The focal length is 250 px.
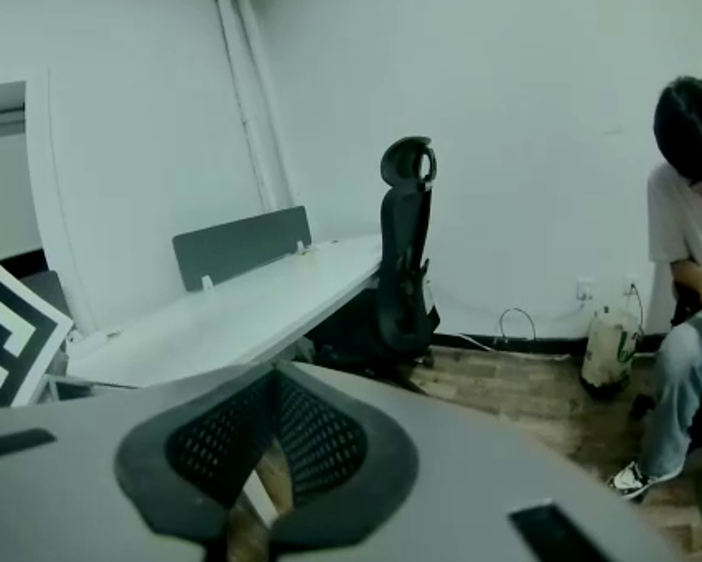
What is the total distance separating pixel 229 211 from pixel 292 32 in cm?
127.7

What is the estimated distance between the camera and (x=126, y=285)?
70.9 centimetres

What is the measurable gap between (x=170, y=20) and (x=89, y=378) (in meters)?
1.710

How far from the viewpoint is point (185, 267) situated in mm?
832

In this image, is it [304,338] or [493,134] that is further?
[304,338]

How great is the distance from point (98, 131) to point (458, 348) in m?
2.161

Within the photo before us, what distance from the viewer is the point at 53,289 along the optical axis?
17.13 inches

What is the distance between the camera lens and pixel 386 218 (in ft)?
2.489

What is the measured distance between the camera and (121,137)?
0.617 meters

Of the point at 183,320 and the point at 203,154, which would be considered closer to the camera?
the point at 183,320

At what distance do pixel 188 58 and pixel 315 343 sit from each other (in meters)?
1.819

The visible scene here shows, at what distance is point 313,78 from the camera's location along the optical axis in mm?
1207

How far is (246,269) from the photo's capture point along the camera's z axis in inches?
42.70

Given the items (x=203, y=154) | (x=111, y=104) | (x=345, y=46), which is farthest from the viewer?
(x=345, y=46)

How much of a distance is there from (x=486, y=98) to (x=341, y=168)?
33.23 inches

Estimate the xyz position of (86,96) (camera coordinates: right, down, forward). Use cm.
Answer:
(-99.6, -71.5, 45.1)

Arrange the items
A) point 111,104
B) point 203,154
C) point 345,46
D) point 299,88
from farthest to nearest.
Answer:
point 299,88
point 345,46
point 203,154
point 111,104

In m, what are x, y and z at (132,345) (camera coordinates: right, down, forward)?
(-0.552, 0.195, 0.495)

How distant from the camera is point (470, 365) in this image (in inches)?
55.90

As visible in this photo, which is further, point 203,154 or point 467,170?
point 467,170

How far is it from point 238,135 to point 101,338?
1192mm

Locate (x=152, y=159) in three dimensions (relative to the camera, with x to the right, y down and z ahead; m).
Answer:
(-0.817, -0.508, 0.750)

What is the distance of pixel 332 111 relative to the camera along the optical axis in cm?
126.1
